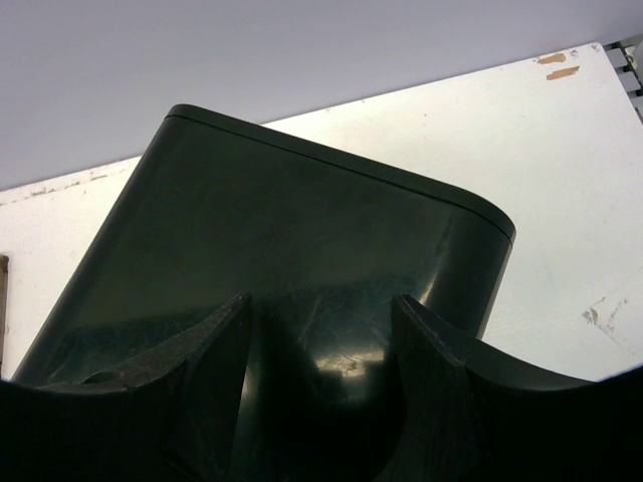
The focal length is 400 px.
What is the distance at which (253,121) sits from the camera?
1.333 ft

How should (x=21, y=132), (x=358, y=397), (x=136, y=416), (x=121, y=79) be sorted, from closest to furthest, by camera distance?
(x=136, y=416)
(x=358, y=397)
(x=121, y=79)
(x=21, y=132)

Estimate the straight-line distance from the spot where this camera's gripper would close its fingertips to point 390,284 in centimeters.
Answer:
3.1

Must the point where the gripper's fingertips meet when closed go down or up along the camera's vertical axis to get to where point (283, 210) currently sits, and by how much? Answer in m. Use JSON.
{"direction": "up", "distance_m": 0.038}

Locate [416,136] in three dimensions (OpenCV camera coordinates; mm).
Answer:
(87, -104, 381)

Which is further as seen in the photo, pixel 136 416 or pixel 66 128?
pixel 66 128

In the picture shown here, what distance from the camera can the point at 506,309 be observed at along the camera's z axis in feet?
1.06

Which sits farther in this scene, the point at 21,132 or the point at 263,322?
the point at 21,132

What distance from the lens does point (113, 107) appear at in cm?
35.6

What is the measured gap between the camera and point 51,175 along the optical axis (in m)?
0.43

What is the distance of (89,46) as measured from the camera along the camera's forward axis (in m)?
0.30

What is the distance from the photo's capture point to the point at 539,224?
33.9cm

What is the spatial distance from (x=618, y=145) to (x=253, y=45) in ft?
1.08

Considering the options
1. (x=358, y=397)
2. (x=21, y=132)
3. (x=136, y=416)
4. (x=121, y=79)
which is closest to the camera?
(x=136, y=416)

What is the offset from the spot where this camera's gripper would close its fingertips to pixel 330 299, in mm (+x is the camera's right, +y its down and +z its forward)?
(3, 0, 13)

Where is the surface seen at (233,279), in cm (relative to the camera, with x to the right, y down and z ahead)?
(-4.0, 1.6, 17.1)

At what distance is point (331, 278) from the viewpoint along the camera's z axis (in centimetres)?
16.4

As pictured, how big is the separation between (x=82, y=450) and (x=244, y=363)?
8.7cm

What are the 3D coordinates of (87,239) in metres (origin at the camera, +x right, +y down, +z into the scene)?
(-0.244, -0.004, 0.401)

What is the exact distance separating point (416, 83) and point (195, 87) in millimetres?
214

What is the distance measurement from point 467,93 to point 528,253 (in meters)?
0.17

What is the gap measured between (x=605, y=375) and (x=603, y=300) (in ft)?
0.19

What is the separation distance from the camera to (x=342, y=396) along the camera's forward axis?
0.495ft

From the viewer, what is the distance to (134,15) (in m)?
0.28

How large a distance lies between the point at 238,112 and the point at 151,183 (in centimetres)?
22.4

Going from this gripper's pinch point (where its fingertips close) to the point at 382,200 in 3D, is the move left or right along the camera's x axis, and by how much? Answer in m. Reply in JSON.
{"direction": "right", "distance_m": 0.026}

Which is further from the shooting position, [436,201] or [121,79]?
[121,79]
